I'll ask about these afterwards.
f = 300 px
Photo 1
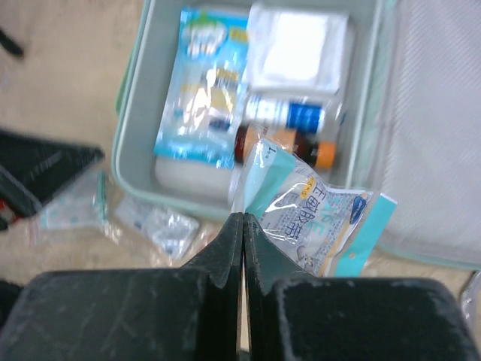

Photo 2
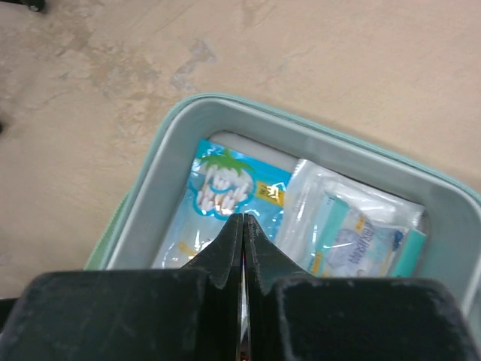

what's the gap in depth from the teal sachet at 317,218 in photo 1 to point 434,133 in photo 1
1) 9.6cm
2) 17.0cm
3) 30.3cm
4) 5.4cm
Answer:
1
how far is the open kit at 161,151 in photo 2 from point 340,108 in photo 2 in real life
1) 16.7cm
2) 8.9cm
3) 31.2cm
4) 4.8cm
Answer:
1
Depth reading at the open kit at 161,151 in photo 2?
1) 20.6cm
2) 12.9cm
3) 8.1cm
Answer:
1
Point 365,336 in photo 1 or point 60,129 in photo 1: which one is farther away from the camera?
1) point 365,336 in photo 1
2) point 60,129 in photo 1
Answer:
2
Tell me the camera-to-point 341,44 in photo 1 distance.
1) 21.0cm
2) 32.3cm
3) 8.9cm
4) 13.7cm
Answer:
2
